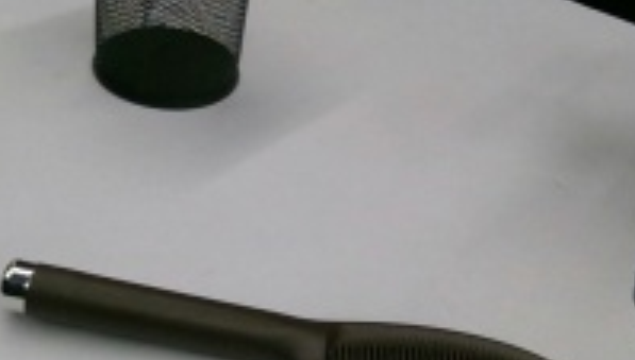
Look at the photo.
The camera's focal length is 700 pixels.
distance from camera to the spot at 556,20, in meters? Approximately 0.569 m.
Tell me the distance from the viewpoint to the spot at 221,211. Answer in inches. Looks like 12.1 in.
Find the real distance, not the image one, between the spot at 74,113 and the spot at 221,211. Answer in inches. Somewhere around 4.0 in.
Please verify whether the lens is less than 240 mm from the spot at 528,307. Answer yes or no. no
